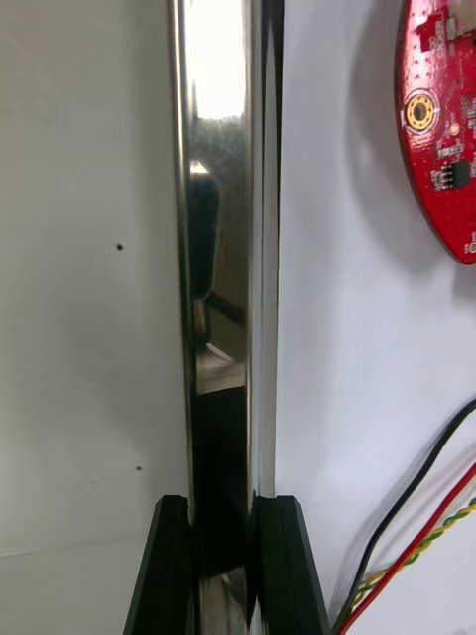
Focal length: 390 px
Input: Work out how far the spot at <457, 574> is from the camera's viewpoint. Roughly is fine.
Output: 18 centimeters
Input: For this image, determine the depth of the spot at <424, 453>. Roughly is fine.
Output: 16 centimeters
Input: Find the distance between the spot at <416, 448> and the spot at <438, 560>. Roughly is fine.
Output: 6 centimeters
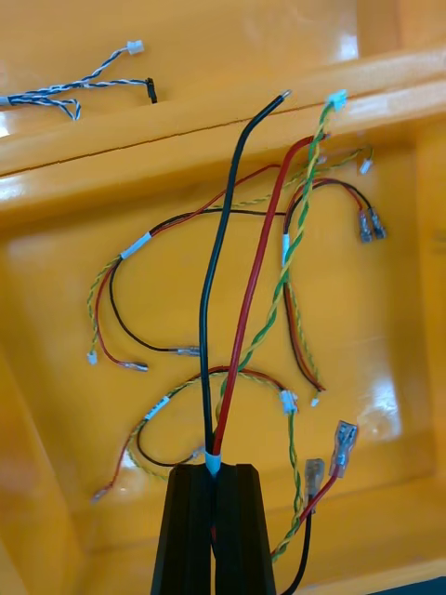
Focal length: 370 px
Input: Work out how far the spot at <125, 207> is from the camera's viewpoint. Roughly is fine.
Output: 23 centimeters
Input: For this image, determine the depth of the spot at <252, 46>. Roughly is fine.
Output: 22 centimeters
Input: Find the distance between the spot at <252, 46> and the spot at <66, 167>. Roughly is fine.
Output: 14 centimeters
